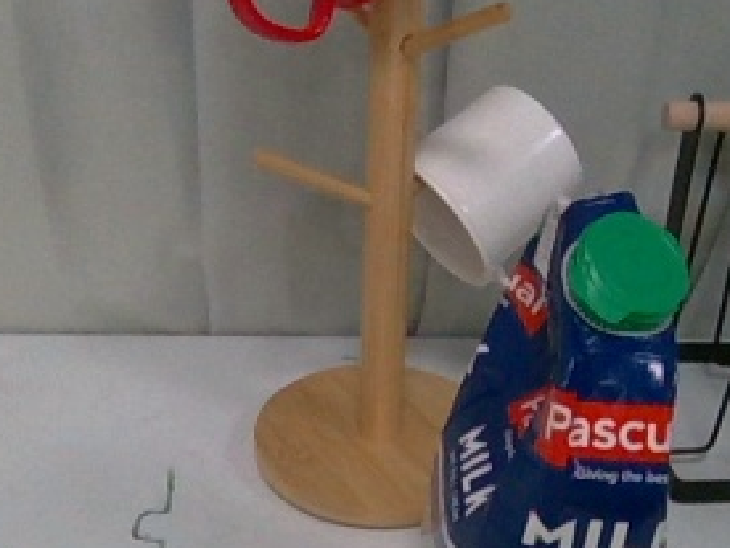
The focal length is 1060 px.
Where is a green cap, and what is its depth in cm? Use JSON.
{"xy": [625, 271], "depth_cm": 27.2}
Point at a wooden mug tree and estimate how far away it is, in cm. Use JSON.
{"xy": [345, 443], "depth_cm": 52.5}
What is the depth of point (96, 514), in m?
0.498
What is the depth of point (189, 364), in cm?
61.4
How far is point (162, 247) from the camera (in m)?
0.590
